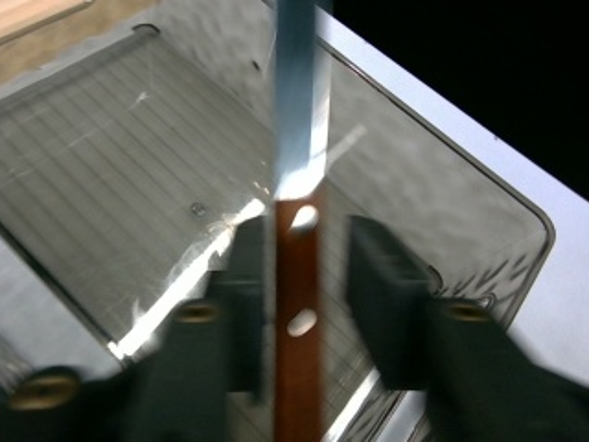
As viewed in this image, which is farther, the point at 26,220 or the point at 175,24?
the point at 175,24

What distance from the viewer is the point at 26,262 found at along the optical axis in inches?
7.23

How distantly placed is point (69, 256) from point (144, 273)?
0.037 m

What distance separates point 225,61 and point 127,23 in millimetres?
71

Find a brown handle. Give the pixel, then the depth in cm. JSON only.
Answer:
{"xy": [299, 304], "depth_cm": 9.3}

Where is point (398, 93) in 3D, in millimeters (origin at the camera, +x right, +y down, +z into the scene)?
(77, -96, 303)

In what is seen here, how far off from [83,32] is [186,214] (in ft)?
0.422

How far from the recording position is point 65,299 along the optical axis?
7.16 inches

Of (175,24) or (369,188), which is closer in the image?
(369,188)

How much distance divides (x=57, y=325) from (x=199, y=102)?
5.92 inches

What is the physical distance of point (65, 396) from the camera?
5.5 centimetres

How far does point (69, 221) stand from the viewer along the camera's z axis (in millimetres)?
196

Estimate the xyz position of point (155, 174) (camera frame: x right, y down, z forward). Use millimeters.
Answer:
(-78, -26, 219)

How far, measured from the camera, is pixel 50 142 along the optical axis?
0.212 meters

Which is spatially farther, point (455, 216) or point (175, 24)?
point (175, 24)

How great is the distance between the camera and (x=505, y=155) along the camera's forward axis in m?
0.296

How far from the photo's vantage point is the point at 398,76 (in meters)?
0.310

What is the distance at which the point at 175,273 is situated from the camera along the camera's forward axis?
198 mm
